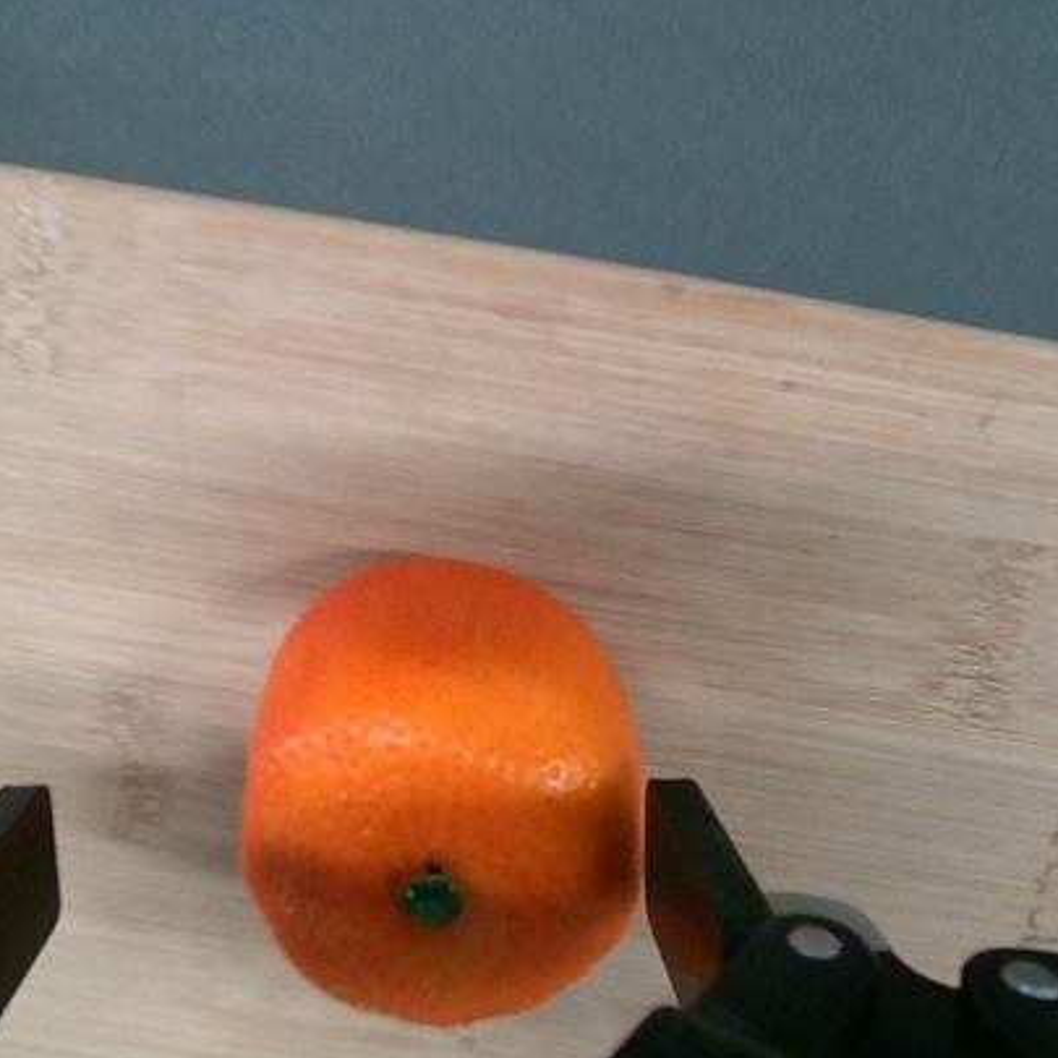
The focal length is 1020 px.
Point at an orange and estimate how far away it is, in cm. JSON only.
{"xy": [442, 808], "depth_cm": 14.1}
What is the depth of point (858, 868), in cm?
20.0
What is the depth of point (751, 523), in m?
0.184
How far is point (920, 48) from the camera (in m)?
0.175
